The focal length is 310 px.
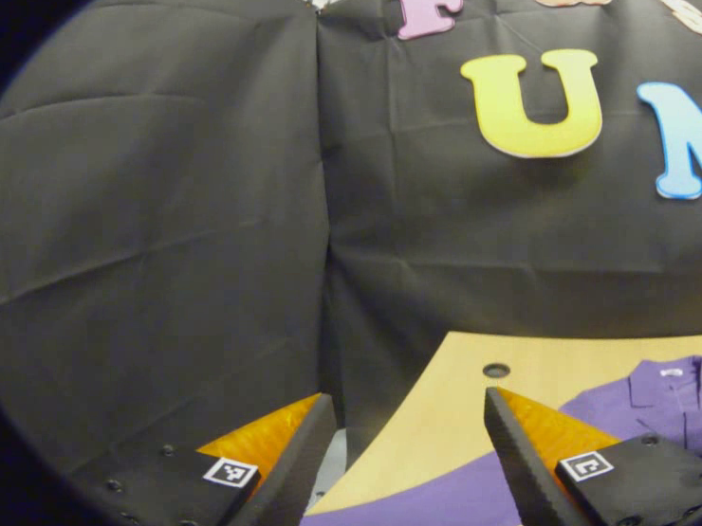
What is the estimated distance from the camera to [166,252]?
0.672m

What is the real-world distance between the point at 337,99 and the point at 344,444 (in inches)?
66.80

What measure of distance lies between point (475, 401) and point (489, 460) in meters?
0.172

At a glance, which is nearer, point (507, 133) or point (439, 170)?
point (507, 133)

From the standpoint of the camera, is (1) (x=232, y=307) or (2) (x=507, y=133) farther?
(1) (x=232, y=307)

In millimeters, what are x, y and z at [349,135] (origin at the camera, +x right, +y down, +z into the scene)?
(-21, -522, 1008)

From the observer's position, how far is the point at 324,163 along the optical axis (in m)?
1.100

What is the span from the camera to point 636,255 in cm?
49.0

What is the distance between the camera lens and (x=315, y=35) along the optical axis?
1.015m

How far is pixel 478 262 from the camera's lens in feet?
2.591

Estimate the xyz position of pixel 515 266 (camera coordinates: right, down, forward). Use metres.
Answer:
(0.433, 0.013, 0.718)

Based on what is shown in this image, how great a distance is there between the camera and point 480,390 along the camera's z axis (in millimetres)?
532

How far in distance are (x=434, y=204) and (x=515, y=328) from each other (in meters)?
0.476

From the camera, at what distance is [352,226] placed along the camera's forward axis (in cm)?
106.3

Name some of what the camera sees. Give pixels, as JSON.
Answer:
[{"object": "outstretched sleeve", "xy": [406, 517]}]

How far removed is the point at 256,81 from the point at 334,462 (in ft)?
5.705

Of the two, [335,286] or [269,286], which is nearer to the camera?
[269,286]

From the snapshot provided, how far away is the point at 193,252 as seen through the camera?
0.736 meters
